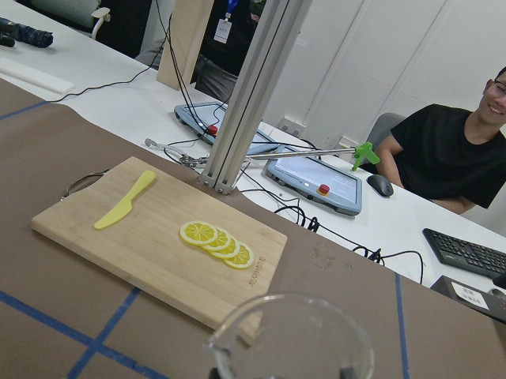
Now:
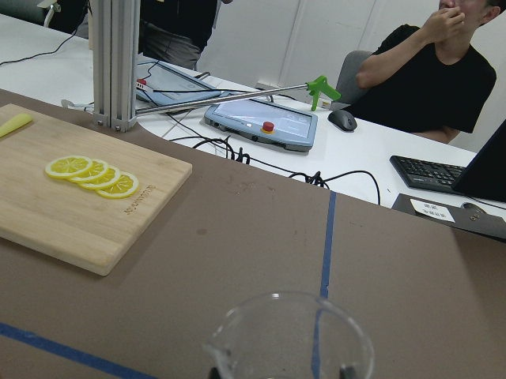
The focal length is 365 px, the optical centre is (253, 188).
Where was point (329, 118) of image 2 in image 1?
[368, 181]
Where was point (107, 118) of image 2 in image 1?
[214, 180]
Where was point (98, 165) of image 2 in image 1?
[221, 234]
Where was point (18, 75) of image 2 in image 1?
[102, 104]
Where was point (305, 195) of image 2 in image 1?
[375, 275]
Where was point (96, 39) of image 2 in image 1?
[225, 120]
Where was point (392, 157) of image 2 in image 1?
[425, 230]
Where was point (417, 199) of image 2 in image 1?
[457, 282]
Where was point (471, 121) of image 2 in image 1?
[488, 199]
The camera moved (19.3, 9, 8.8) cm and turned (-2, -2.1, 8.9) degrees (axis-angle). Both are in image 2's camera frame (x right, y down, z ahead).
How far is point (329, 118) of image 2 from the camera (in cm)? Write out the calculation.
Same point in image 1: (368, 181)
Lens distortion: small
Corrected for the turn = (368, 181) rotated by (2, 2.1, -8.9) degrees = (380, 149)
Parallax in x = 380 - 329 = 51 px
Pixels from centre = 380 - 253 = 127 px
Depth = (focal length * move right - pixels from centre * move ahead) / parallax = (365 * 19.3 - 127 * 8.8) / 51 = (7044.5 - 1117.6) / 51 = 5926.9 / 51 = 116.2 cm
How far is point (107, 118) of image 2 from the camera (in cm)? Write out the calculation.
Same point in image 1: (214, 180)
Lens distortion: small
Corrected for the turn = (214, 180) rotated by (2, 2.1, -8.9) degrees = (226, 172)
Parallax in x = 226 - 107 = 119 px
Pixels from centre = 226 - 253 = -27 px
Depth = (focal length * move right - pixels from centre * move ahead) / parallax = (365 * 19.3 - (-27) * 8.8) / 119 = (7044.5 - (-237.6)) / 119 = 7282.1 / 119 = 61.2 cm
